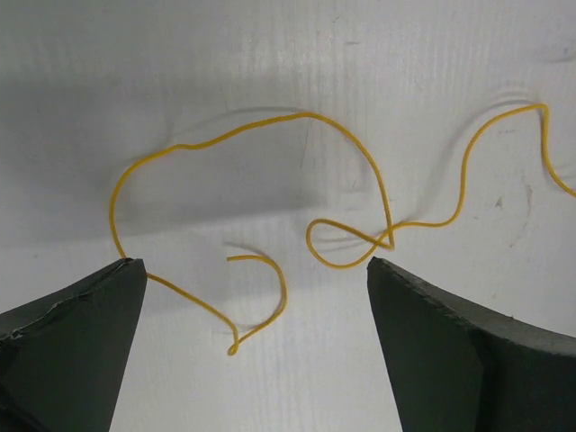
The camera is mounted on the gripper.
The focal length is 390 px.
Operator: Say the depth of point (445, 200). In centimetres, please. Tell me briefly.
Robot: Point (445, 200) lies at roughly 19.7 centimetres from the camera.
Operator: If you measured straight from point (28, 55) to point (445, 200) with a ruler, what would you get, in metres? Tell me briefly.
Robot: The direct distance between point (28, 55) and point (445, 200) works out to 0.191 metres.
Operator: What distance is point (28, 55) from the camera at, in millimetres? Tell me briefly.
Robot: From the lens, point (28, 55) is about 132 millimetres away.
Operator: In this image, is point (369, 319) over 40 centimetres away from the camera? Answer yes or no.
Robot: No.
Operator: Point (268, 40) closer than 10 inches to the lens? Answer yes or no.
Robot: Yes.
